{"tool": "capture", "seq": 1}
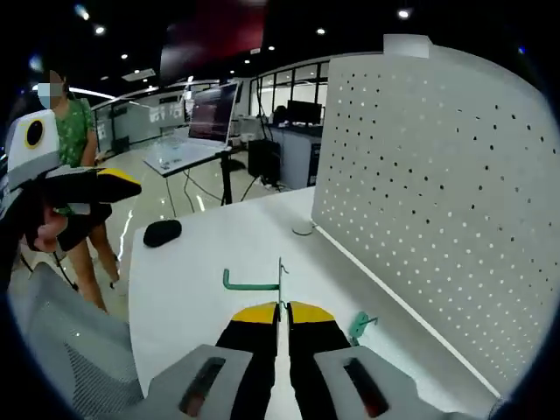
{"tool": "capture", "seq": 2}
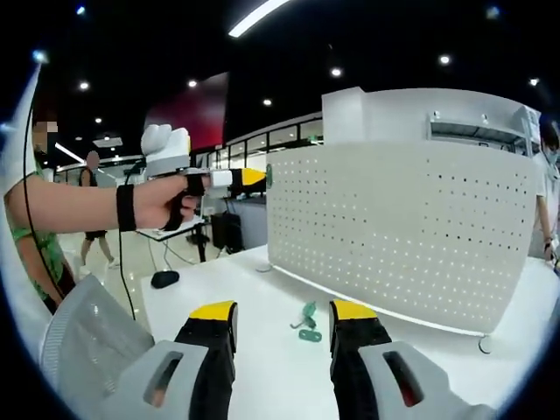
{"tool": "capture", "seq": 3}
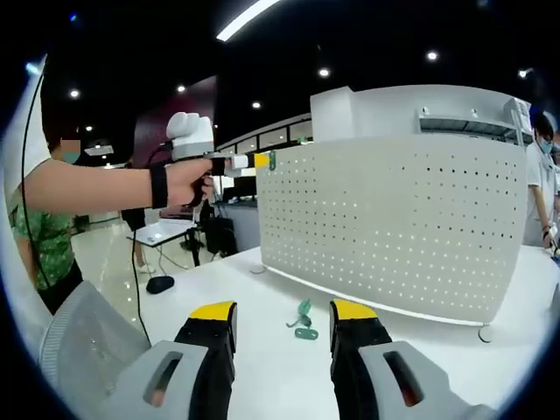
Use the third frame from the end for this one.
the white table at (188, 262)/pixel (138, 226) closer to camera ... the white table at (188, 262)
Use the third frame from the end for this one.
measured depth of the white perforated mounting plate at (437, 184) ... 17 centimetres
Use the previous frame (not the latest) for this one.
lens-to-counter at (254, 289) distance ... 48 centimetres
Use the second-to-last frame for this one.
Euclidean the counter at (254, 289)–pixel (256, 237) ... 214 centimetres
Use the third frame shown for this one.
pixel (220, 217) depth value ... 274 centimetres
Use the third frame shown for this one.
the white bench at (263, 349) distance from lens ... 27 centimetres
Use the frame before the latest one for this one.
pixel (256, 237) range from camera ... 259 centimetres
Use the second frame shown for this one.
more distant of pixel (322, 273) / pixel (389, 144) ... pixel (322, 273)
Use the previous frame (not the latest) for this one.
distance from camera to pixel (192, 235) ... 317 centimetres
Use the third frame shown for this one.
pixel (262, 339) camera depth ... 30 centimetres
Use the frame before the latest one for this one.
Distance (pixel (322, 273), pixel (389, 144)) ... 35 centimetres
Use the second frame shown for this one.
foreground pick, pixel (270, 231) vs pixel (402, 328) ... pixel (402, 328)
